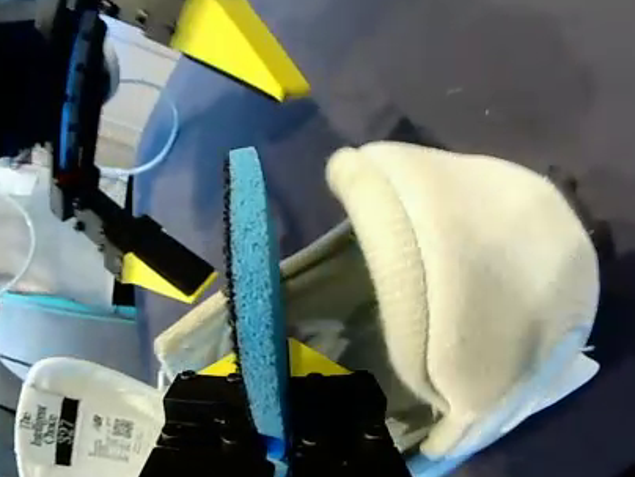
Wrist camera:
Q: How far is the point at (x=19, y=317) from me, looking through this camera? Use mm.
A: About 1391 mm
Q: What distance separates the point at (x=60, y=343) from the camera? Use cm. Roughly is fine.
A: About 152 cm
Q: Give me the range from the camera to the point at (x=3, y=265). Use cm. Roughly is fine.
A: About 51 cm
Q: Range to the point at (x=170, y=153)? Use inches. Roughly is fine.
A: About 21 in
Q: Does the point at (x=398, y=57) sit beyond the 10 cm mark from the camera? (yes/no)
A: Yes
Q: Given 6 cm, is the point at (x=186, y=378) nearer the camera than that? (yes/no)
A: No
